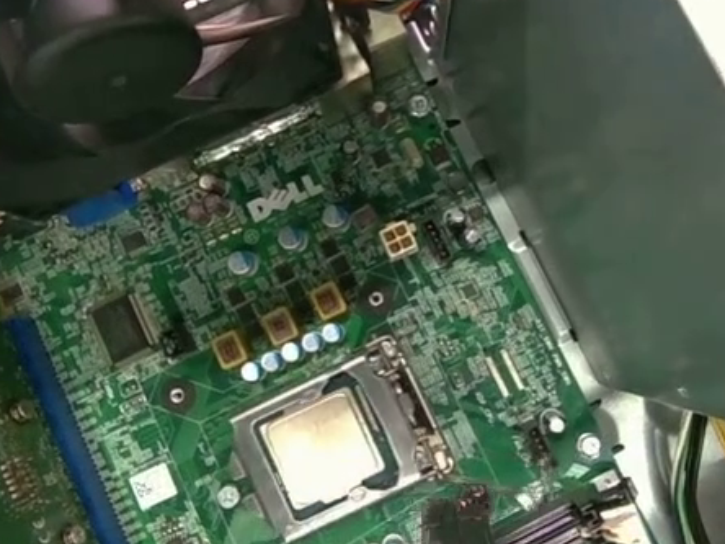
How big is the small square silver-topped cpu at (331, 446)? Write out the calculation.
Real span ≈ 3.3 cm
Edge pixels: (277, 471), (370, 430)
Span in the image = √((370 - 277)² + (471 - 430)²) = 102 px
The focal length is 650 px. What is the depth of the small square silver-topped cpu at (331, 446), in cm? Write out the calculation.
Depth = focal length · real span / span in the image = 650 · 3.3 / 102 = 21.0 cm
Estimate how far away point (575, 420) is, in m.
0.221
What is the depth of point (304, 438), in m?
0.212
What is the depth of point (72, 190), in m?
0.168
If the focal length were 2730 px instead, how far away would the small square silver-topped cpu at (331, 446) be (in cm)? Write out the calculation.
Depth = focal length · real span / span in the image = 2730 · 3.3 / 102 = 88.3 cm
